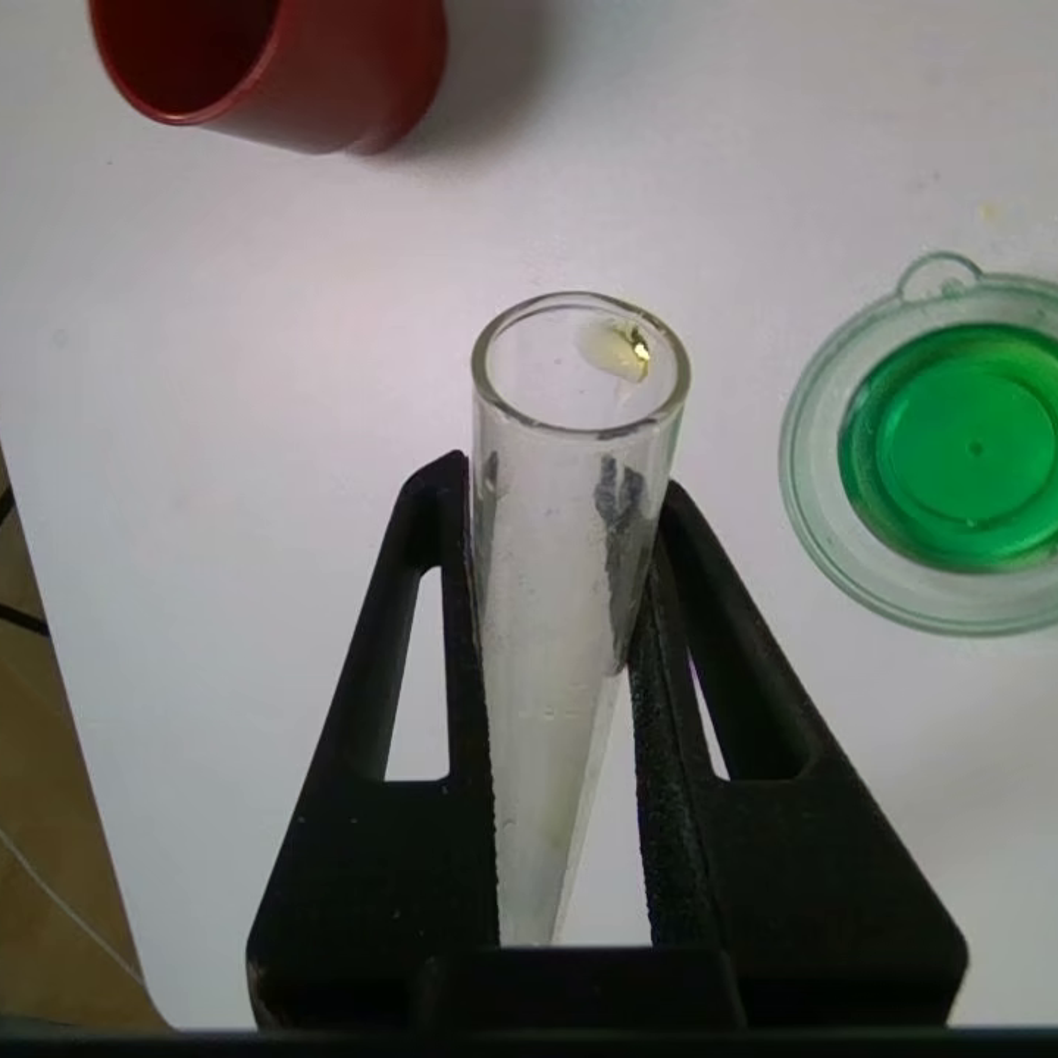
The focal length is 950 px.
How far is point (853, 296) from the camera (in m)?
0.28
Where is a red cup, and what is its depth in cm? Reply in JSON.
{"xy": [304, 75], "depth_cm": 27.3}
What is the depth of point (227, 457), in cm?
41.2
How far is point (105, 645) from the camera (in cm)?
47.3
